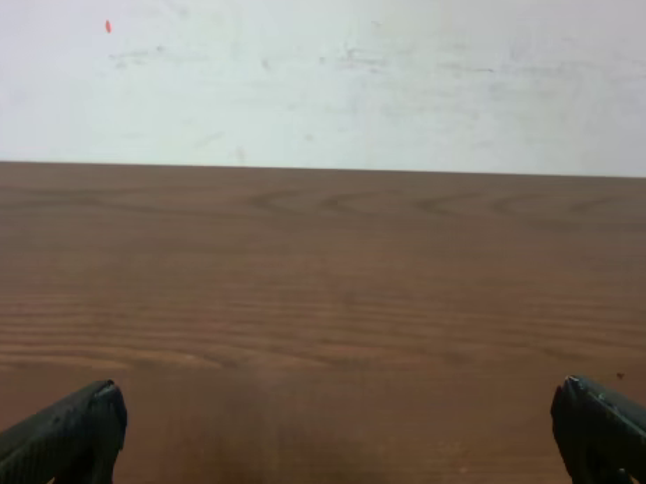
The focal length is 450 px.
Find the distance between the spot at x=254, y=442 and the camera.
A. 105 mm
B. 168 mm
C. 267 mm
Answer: C
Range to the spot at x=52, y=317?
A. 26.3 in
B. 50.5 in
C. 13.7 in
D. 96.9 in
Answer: C
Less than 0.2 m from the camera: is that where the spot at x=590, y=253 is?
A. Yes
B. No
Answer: B
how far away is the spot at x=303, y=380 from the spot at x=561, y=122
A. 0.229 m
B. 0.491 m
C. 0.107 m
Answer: B
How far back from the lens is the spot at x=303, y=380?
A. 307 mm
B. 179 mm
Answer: A
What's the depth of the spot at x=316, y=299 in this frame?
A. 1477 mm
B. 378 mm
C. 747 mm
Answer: B
